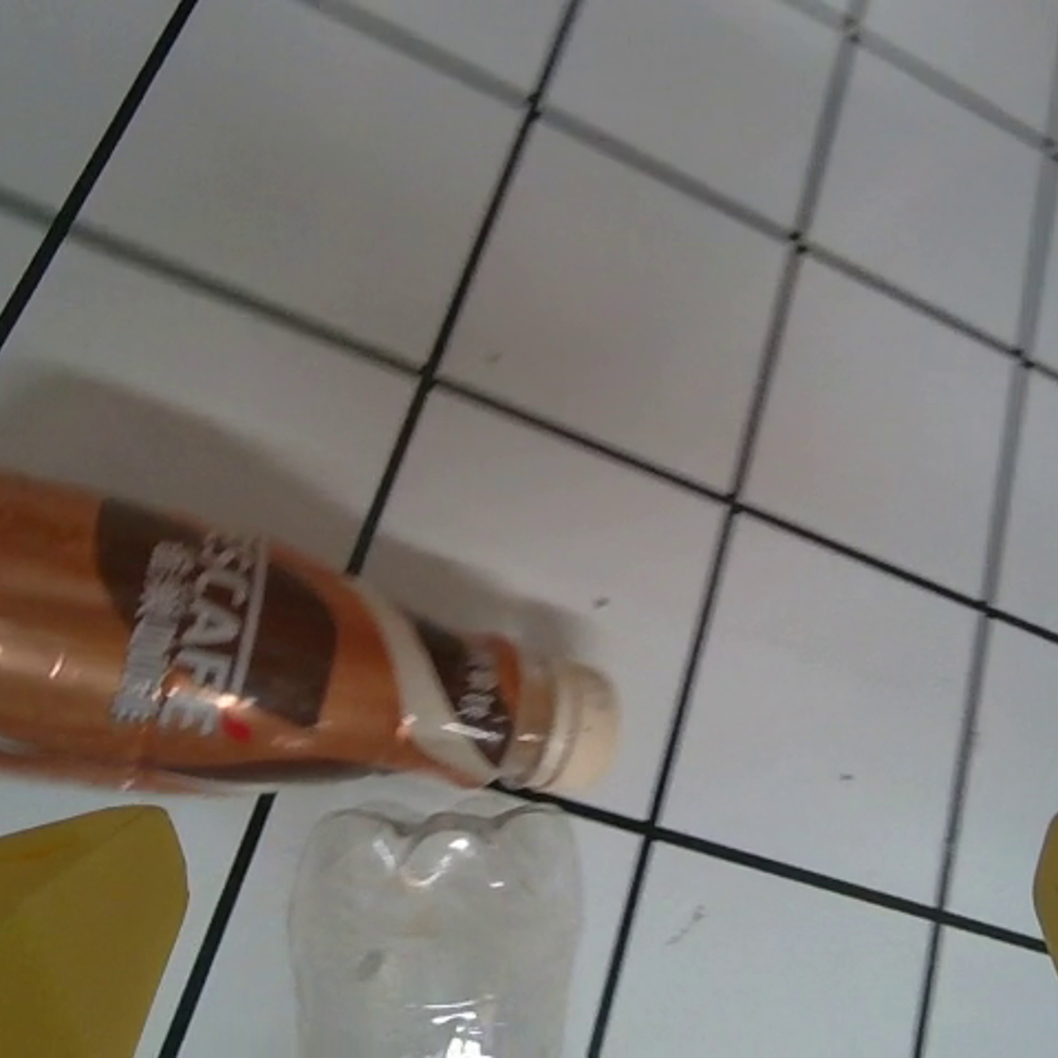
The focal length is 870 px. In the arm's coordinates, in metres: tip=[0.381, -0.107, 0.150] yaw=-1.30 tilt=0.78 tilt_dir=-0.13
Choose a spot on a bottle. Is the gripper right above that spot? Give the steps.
Bottle: at (104, 640)
Spot straight below the gripper: (406, 793)
Error right in the image ≈ -0.064 m
Error up in the image ≈ 0.029 m
Image right, in the arm's axes = (cos(yaw), sin(yaw)) = (cos(-1.30), sin(-1.30)) = (0.267, -0.964)
Image up, in the arm's axes = (-sin(yaw), cos(yaw)) = (0.964, 0.267)
Move = error right × image right + error up × image up = -0.064 × (0.267, -0.964) + 0.029 × (0.964, 0.267) = (0.011, 0.069) m
Goal = tip + move = (0.381, -0.107) + (0.011, 0.069) = (0.392, -0.038) m
Length of the move = √(0.011² + 0.069²) = 0.070 m
Lined up (within 0.02 m)? 0.070 ≥ 0.02, so no
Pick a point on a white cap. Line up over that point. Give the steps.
White cap: at (580, 750)
Spot straight below the gripper: (406, 793)
Error right in the image ≈ 0.036 m
Error up in the image ≈ 0.011 m
Image right, in the arm's axes = (cos(yaw), sin(yaw)) = (cos(-1.30), sin(-1.30)) = (0.267, -0.964)
Image up, in the arm's axes = (-sin(yaw), cos(yaw)) = (0.964, 0.267)
Move = error right × image right + error up × image up = 0.036 × (0.267, -0.964) + 0.011 × (0.964, 0.267) = (0.020, -0.032) m
Goal = tip + move = (0.381, -0.107) + (0.020, -0.032) = (0.401, -0.139) m
Length of the move = √(0.020² + (-0.032)²) = 0.038 m
Lined up before the move (within 0.02 m)? 0.038 ≥ 0.02, so no
